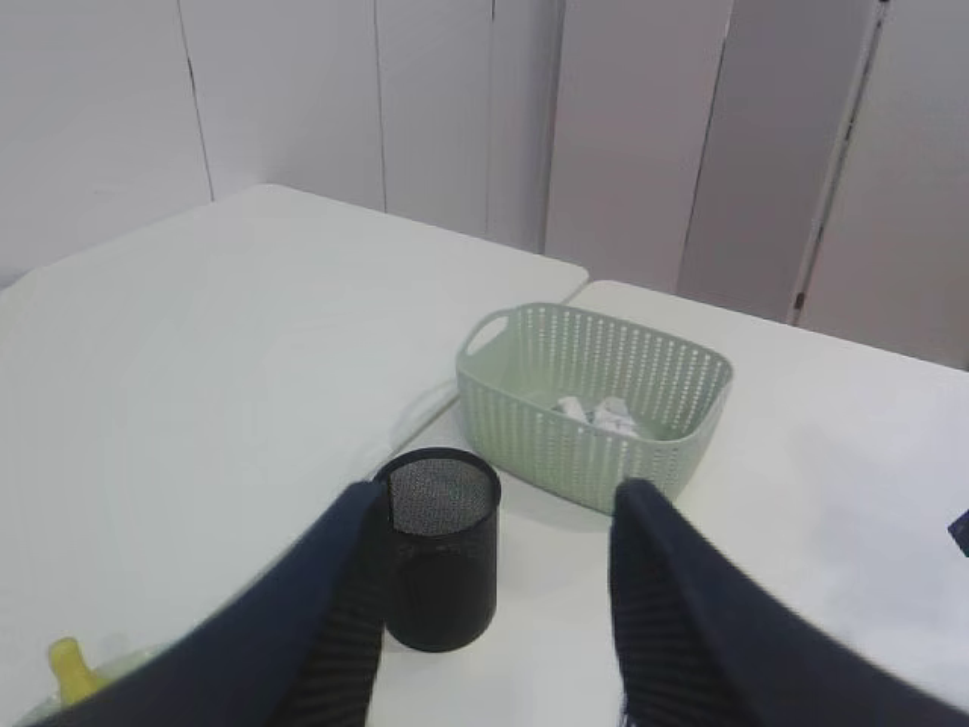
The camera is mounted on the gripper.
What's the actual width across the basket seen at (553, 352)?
21.0cm or so.
